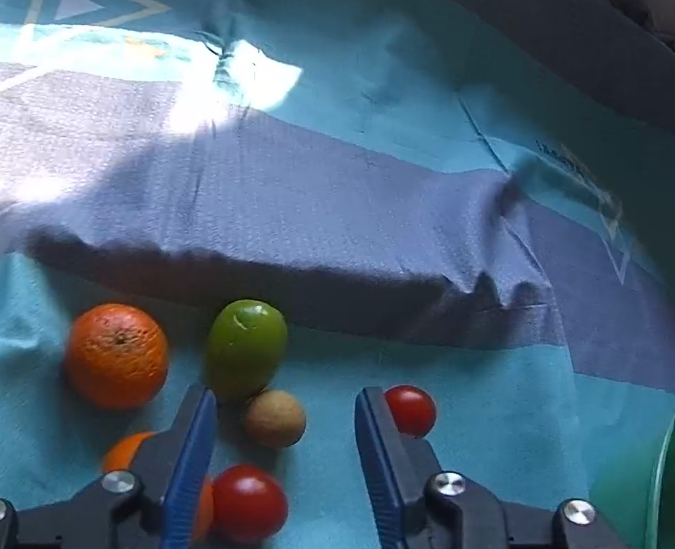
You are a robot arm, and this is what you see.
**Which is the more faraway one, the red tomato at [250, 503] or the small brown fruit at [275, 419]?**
small brown fruit

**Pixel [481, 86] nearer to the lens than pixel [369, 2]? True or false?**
False.

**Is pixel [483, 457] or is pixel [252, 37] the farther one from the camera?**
pixel [252, 37]

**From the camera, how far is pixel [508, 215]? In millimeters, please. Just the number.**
332

